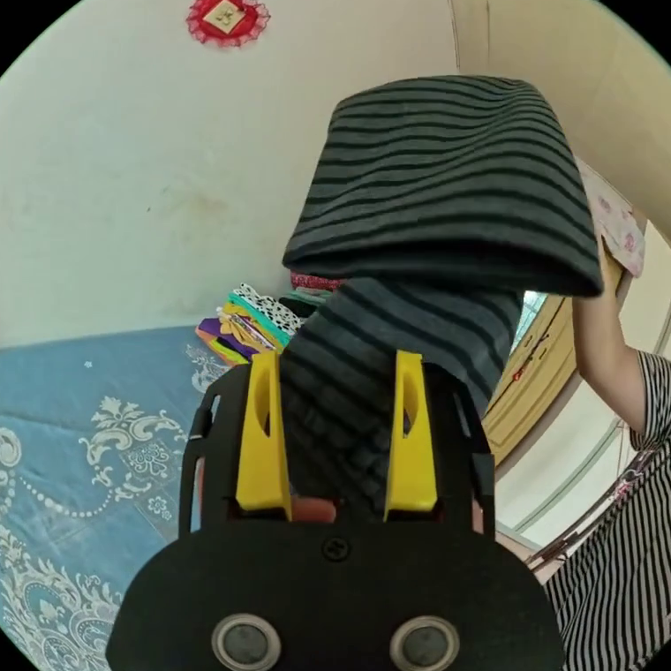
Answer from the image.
**Question:** What depth does the camera see point (173, 258) at (centimetres)? Round it.
**Answer:** 89 centimeters.

**Question:** Does the gap between the lens and point (226, 179) exceed 50 centimeters?
**Answer:** Yes.

**Question:** Estimate the distance that separates point (173, 258) and point (502, 416). Answer in centimetres. Round it.
**Answer:** 258 centimeters.

**Question:** What distance separates point (170, 252) from the camera (centimetres)? Round it.
**Answer:** 86 centimeters.

**Question:** Is it point (502, 416) or point (222, 240) that's closer to the camera?
**Answer:** Point (222, 240).

**Question:** From the camera, how far is point (192, 214) (centimetres)? Round it.
**Answer:** 85 centimeters.

